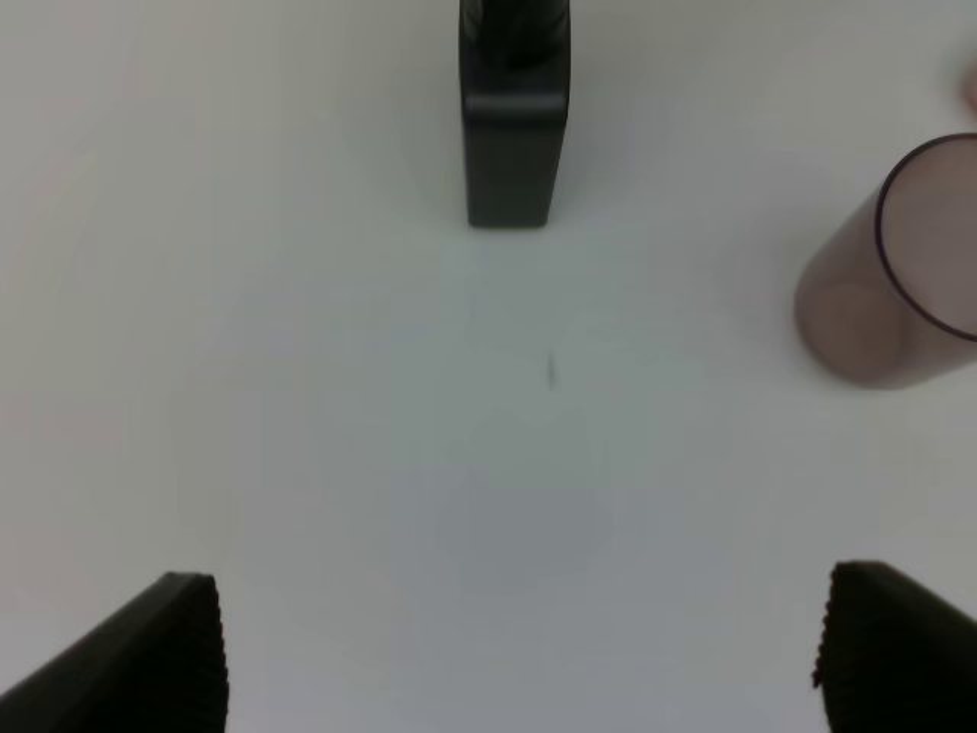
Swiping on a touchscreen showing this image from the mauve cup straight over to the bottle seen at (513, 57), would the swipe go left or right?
left
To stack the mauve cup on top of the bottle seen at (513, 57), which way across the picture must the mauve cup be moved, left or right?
left
